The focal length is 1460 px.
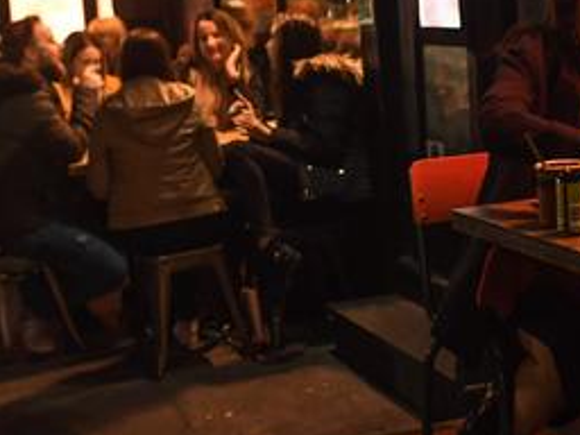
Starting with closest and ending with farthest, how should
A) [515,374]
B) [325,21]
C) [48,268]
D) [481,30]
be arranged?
[515,374] < [481,30] < [48,268] < [325,21]

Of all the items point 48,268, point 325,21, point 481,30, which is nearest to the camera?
point 481,30

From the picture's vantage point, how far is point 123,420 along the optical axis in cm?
677

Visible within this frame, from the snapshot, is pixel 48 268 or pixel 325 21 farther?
pixel 325 21

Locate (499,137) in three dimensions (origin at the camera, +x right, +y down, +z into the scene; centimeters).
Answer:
(66, -25, 457)

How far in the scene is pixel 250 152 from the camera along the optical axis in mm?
7698

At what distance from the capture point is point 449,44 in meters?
6.83

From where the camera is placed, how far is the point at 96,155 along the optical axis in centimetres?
726

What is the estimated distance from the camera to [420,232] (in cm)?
525

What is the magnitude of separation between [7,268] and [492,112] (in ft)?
12.5

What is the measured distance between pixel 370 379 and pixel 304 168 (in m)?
1.20

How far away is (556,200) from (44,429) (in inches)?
137

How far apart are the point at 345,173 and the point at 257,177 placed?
1.52ft

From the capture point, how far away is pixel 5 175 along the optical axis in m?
7.41

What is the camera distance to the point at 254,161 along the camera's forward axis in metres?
7.67

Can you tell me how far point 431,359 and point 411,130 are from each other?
10.0 ft

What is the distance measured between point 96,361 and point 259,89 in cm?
188

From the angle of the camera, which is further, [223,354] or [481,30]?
[223,354]

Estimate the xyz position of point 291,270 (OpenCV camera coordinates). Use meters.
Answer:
(0.01, 0.27, 7.54)

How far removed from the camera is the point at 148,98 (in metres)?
7.19

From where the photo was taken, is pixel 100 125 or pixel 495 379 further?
pixel 100 125

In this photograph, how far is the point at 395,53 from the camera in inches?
297

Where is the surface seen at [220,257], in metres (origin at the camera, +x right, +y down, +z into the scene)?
(-0.35, 0.20, 7.47)
